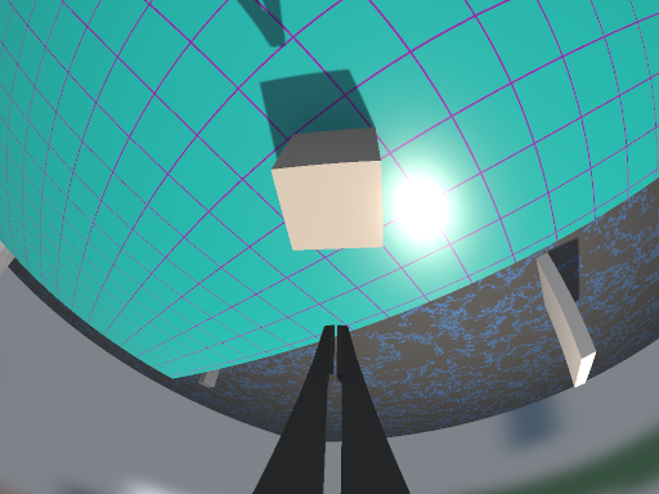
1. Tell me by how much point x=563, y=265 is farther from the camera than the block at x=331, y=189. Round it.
approximately 102cm
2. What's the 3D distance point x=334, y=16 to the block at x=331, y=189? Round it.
approximately 11cm
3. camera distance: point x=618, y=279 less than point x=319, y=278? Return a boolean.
false
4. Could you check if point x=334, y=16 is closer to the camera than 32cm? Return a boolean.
true
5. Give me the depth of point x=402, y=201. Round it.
approximately 22cm
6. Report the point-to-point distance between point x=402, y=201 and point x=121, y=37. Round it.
approximately 27cm
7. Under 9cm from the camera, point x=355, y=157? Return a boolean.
false
